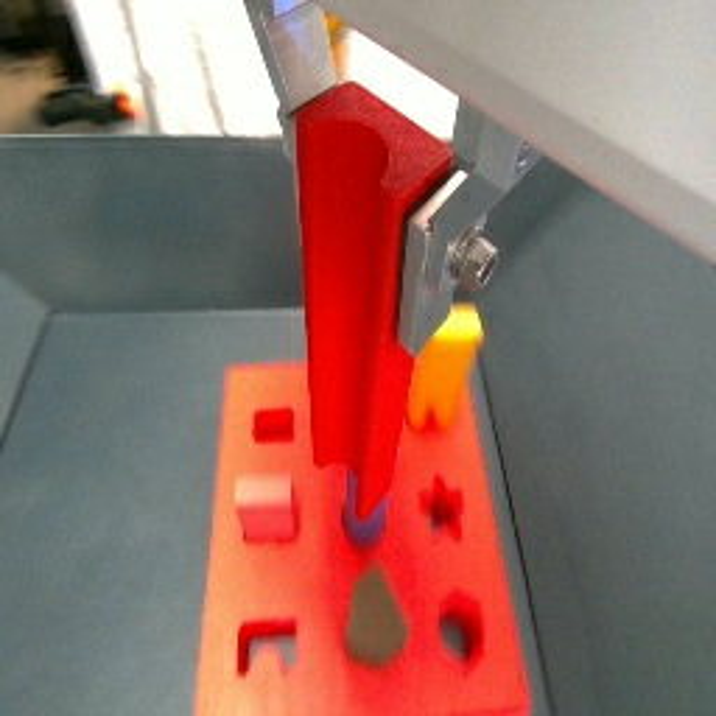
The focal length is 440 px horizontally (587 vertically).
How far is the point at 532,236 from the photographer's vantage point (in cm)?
48.3

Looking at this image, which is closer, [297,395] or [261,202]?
[297,395]

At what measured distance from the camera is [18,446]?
0.426 meters

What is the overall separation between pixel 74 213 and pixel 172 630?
313mm

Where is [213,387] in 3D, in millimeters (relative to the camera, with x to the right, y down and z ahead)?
(-145, 24, 466)

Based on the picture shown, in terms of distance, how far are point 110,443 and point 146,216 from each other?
0.174 m

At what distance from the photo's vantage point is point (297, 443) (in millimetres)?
384

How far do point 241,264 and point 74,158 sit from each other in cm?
17.0

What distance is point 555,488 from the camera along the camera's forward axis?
1.269 ft

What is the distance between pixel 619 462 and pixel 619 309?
0.106 metres

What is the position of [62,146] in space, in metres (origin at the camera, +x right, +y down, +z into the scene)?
(-0.260, -0.144, 0.392)

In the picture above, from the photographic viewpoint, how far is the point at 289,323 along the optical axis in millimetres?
508

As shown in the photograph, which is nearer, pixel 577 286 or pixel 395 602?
pixel 395 602

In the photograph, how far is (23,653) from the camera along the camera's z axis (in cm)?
34.7

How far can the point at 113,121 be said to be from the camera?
434 mm

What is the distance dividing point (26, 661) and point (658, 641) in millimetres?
475

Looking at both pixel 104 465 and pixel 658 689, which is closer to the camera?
pixel 658 689

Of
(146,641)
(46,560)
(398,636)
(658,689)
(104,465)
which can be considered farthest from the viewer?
(104,465)

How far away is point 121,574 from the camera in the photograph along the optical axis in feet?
1.234

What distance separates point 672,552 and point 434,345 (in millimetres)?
203

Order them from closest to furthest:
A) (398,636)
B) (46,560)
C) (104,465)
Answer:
(398,636), (46,560), (104,465)

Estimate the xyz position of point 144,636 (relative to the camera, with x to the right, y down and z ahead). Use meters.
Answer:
(-0.169, 0.172, 0.355)

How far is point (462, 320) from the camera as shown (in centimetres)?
32.2
